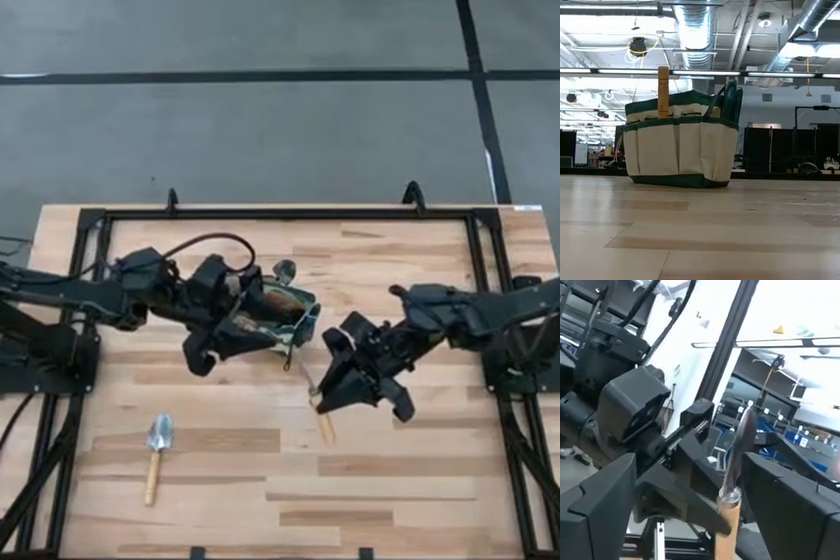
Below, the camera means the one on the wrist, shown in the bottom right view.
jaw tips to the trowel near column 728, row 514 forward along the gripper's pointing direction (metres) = 0.05
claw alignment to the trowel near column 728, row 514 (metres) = 0.03 right; 0.07 down
